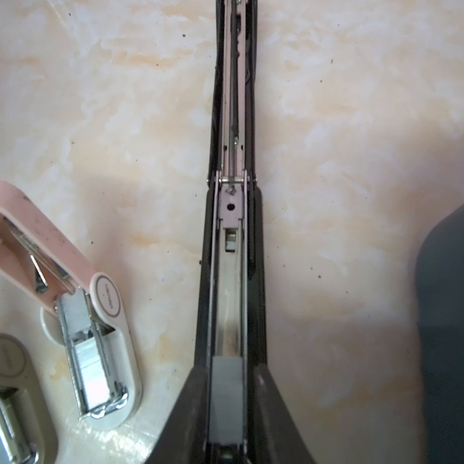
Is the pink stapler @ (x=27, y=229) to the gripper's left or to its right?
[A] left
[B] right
A
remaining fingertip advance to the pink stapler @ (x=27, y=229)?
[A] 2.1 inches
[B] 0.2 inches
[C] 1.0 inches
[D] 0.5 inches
C
